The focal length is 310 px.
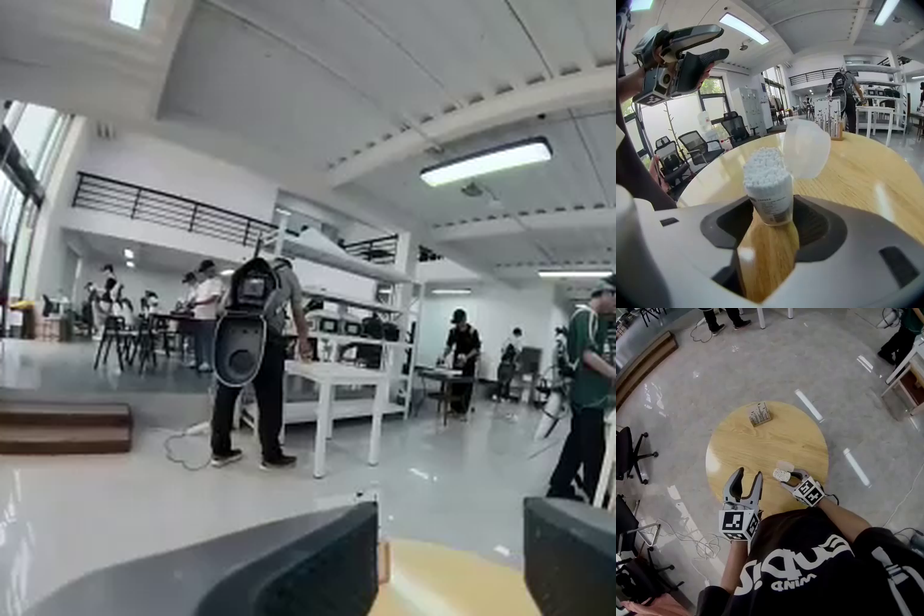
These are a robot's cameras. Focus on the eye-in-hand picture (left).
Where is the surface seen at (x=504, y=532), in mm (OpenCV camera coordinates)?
(1003, 1315, 1228)

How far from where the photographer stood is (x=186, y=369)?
4.633m

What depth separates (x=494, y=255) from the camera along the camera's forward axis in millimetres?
4418

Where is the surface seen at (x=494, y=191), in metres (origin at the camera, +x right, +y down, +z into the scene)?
(1.958, -1.414, 2.984)

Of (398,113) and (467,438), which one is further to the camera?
(467,438)

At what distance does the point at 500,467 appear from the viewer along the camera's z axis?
2.117 m

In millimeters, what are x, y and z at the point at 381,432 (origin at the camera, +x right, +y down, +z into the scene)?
(730, 1366, 3171)

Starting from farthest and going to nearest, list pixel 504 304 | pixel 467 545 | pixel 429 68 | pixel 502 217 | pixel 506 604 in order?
pixel 504 304, pixel 502 217, pixel 429 68, pixel 467 545, pixel 506 604

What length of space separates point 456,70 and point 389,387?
373.6 cm

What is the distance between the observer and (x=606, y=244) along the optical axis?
2.934 meters

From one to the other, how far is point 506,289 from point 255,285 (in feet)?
13.551

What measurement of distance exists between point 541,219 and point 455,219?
126.6 cm

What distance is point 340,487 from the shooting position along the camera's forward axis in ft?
6.412

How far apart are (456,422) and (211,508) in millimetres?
3196

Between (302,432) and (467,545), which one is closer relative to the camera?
(467,545)

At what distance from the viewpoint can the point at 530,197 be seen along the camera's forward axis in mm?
2785

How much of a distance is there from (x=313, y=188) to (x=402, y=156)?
1269mm

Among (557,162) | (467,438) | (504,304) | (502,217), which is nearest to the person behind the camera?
(557,162)

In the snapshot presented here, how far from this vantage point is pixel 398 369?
13.548ft

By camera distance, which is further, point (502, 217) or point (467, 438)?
point (502, 217)

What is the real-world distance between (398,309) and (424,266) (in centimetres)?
180.5

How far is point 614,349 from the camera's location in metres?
3.276

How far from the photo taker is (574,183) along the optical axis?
7.264 feet
